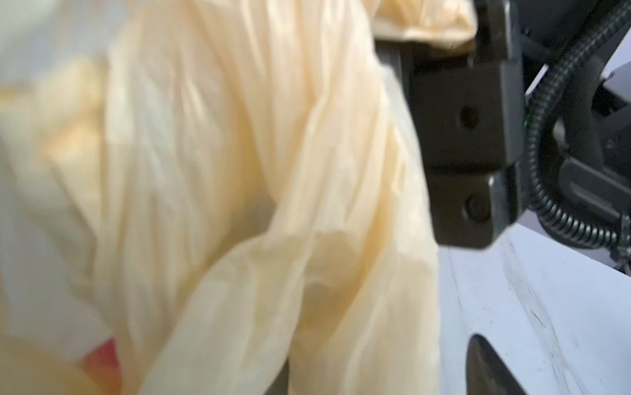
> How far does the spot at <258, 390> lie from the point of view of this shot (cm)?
7.4 cm
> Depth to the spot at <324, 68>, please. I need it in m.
0.060 m
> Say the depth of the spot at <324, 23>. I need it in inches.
2.3 in
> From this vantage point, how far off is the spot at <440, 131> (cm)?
10.1 cm
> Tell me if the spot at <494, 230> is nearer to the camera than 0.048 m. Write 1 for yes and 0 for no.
0
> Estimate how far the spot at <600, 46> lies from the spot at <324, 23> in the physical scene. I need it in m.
0.131 m
